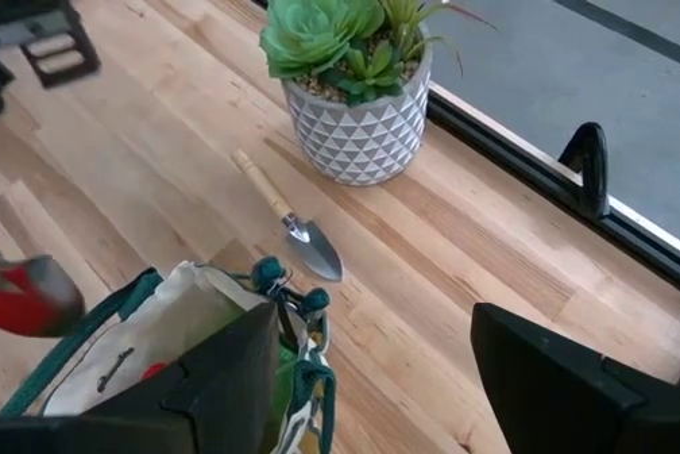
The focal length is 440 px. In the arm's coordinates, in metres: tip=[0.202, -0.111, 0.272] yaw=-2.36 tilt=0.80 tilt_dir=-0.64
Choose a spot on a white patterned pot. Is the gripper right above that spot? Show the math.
White patterned pot: at (354, 95)
Where the gripper would land: (404, 406)
Offset right in the image ≈ -0.025 m
Offset up in the image ≈ 0.216 m
Image right, in the arm's axes = (cos(yaw), sin(yaw)) = (cos(-2.36), sin(-2.36)) = (-0.710, -0.704)
Image up, in the arm's axes = (-sin(yaw), cos(yaw)) = (0.704, -0.710)
Move = offset right × image right + offset up × image up = -0.025 × (-0.710, -0.704) + 0.216 × (0.704, -0.710) = (0.170, -0.136) m
New position = tip + move = (0.202, -0.111) + (0.170, -0.136) = (0.372, -0.247) m
Distance to move = √(0.170² + (-0.136)²) = 0.218 m
Lined up (within 0.02 m)? 0.218 ≥ 0.02, so no
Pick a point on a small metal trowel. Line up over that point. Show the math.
Small metal trowel: at (296, 234)
Where the gripper would land: (404, 406)
Offset right in the image ≈ -0.098 m
Offset up in the image ≈ 0.159 m
Image right, in the arm's axes = (cos(yaw), sin(yaw)) = (cos(-2.36), sin(-2.36)) = (-0.710, -0.704)
Image up, in the arm's axes = (-sin(yaw), cos(yaw)) = (0.704, -0.710)
Move = offset right × image right + offset up × image up = -0.098 × (-0.710, -0.704) + 0.159 × (0.704, -0.710) = (0.182, -0.044) m
New position = tip + move = (0.202, -0.111) + (0.182, -0.044) = (0.384, -0.155) m
Distance to move = √(0.182² + (-0.044)²) = 0.187 m
Lined up to begin with (within 0.02 m)? 0.187 ≥ 0.02, so no
